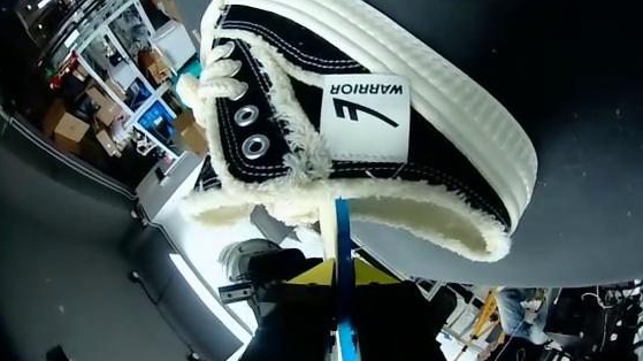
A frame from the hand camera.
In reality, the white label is 3.2 cm wide.
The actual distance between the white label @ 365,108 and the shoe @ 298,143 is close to 2.7 cm.
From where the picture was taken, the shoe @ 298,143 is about 8.6 cm away.
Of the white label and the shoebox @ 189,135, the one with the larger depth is the shoebox.
